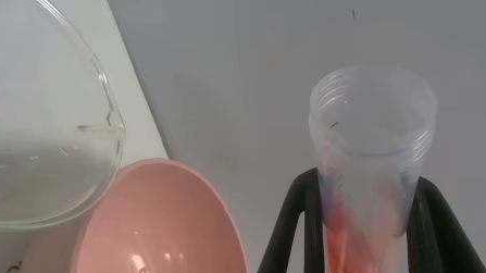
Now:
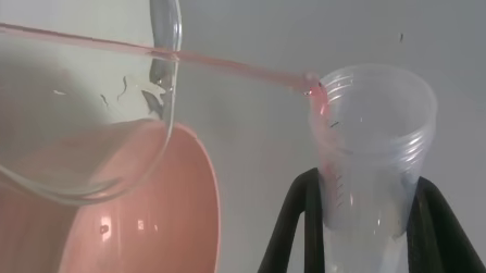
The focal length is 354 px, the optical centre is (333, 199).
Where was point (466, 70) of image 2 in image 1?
[429, 21]
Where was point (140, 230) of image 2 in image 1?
[168, 260]
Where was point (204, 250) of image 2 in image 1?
[233, 267]
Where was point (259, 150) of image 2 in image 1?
[264, 165]
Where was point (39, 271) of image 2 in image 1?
out of view
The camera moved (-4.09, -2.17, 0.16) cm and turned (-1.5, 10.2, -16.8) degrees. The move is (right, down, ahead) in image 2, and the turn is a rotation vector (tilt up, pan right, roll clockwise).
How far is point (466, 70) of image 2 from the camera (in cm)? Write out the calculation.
In image 1: (429, 21)
Lens distortion: small
Corrected for the turn = (429, 21) rotated by (1.5, -10.2, 16.8) degrees = (412, 43)
Parallax in x = 412 - 466 = -54 px
Pixels from centre = 412 - 333 = 79 px
Depth = (focal length * move right - pixels from centre * move ahead) / parallax = (354 * (-4.09) - 79 * 0.16) / (-54) = (-1447.86 - 12.64) / (-54) = -1460.5 / (-54) = 27.0 cm
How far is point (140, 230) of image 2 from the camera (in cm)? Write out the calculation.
In image 1: (168, 260)
Lens distortion: small
Corrected for the turn = (168, 260) rotated by (1.5, -10.2, 16.8) degrees = (74, 191)
Parallax in x = 74 - 140 = -66 px
Pixels from centre = 74 - 333 = -259 px
Depth = (focal length * move right - pixels from centre * move ahead) / parallax = (354 * (-4.09) - (-259) * 0.16) / (-66) = (-1447.86 - (-41.44)) / (-66) = -1406.42 / (-66) = 21.3 cm
